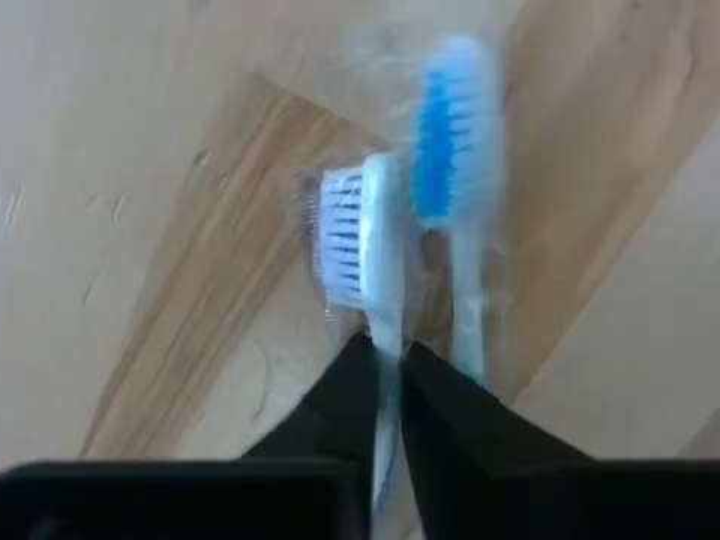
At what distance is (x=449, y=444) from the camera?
2.71 inches

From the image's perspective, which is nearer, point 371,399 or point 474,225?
point 371,399

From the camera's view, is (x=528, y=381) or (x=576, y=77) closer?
(x=576, y=77)

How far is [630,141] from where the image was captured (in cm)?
9.3

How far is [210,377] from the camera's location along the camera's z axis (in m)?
0.110

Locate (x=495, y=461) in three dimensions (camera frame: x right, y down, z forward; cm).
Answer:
(1.6, 2.3, 5.8)

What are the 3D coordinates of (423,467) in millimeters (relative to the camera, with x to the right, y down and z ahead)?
(11, 34, 83)

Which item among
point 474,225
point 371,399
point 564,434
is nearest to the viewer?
point 371,399

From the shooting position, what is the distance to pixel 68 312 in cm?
10.3

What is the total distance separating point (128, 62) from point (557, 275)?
0.306 feet

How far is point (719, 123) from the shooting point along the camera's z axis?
9.3 centimetres

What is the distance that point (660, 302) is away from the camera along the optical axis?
0.106 metres

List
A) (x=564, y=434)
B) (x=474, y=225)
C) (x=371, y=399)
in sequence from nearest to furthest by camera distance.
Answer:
(x=371, y=399) → (x=474, y=225) → (x=564, y=434)

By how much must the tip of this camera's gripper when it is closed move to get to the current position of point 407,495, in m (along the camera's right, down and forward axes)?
(0.006, 0.035, 0.010)

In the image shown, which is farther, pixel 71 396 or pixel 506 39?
pixel 71 396

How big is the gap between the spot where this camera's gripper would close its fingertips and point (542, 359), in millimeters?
35

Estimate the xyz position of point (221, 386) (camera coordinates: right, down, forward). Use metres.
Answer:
(-0.032, 0.027, 0.111)

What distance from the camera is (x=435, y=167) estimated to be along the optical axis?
91 millimetres

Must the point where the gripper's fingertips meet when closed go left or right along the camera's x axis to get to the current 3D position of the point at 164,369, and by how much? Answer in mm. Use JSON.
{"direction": "left", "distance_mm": 51}

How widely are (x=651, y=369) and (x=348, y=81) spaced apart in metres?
0.092

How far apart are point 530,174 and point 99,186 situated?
8.4 cm

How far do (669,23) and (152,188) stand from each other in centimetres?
9.9

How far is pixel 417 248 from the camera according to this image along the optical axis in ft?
0.327

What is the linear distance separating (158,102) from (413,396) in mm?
71

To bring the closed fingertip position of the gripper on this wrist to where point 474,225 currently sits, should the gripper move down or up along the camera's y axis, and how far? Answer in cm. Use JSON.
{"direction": "up", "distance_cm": 2.9}

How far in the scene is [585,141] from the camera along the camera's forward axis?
0.093m
